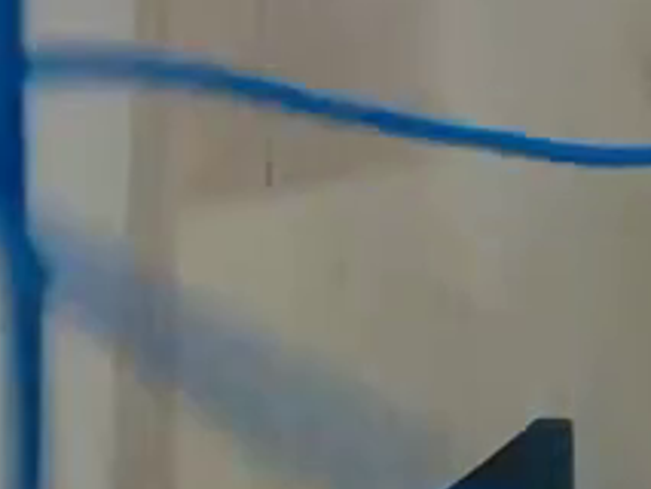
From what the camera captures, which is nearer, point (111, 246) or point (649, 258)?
point (649, 258)

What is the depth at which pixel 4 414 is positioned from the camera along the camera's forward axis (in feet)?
0.513

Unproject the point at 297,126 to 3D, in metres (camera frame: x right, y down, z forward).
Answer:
(-0.003, -0.018, 0.160)

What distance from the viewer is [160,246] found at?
0.159m

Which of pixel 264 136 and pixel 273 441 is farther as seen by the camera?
pixel 264 136

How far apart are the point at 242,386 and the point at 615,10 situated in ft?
0.262

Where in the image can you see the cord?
(609, 154)

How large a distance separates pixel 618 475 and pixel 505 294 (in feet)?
0.099

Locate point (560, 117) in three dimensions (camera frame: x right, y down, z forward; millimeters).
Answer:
(35, -19, 146)

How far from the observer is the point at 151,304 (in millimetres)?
156

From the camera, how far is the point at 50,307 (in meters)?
0.161

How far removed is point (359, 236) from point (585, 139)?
0.119 ft

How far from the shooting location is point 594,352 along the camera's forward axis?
131 millimetres

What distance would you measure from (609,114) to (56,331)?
0.088 meters

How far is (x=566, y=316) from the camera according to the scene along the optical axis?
134 millimetres

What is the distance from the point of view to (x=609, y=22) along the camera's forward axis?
0.492ft

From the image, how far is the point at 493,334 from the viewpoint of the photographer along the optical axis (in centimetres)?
13.6
